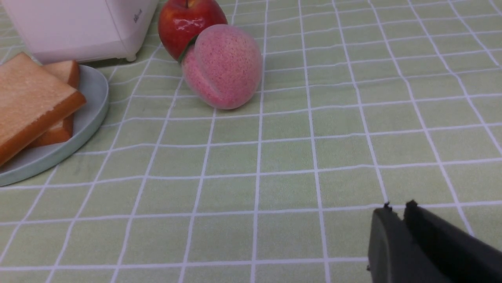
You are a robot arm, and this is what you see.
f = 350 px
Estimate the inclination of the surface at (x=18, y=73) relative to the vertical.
about 78 degrees
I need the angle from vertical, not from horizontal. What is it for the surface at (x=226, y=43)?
about 59 degrees
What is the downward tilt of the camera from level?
about 43 degrees
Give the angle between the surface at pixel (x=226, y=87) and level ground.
about 76 degrees
